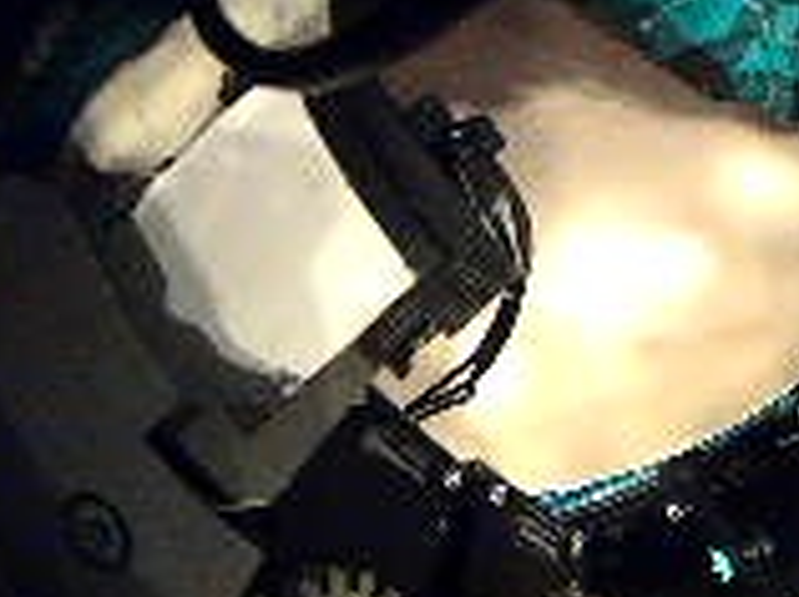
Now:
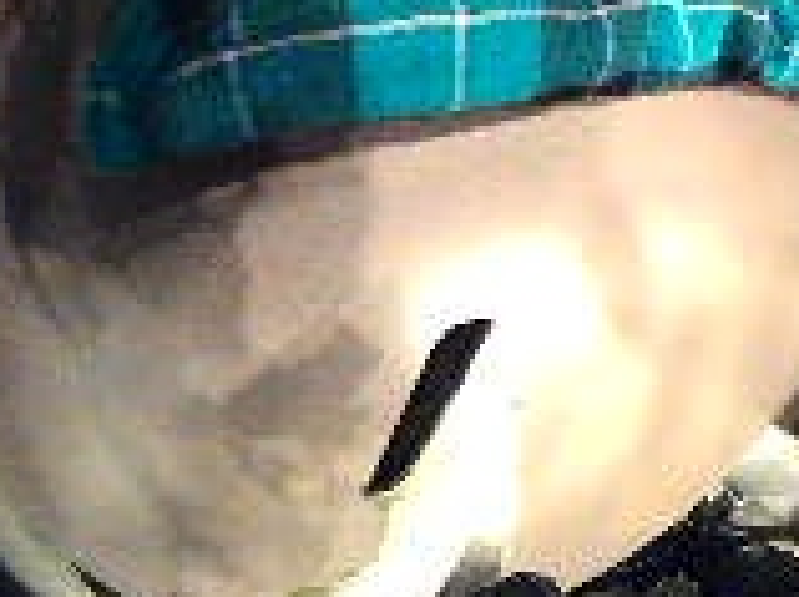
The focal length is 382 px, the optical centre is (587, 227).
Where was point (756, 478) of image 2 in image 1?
out of view
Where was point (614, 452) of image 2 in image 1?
[639, 265]
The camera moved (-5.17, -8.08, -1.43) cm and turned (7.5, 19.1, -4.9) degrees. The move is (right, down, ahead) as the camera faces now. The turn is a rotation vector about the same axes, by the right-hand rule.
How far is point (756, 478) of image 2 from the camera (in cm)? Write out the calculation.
Same point in image 1: out of view, so can't triangulate
Estimated depth ≈ 37.4 cm
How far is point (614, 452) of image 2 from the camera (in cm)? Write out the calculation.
Same point in image 1: (639, 265)
Lens distortion: too large to triangulate
Estimated depth ≈ 18.7 cm
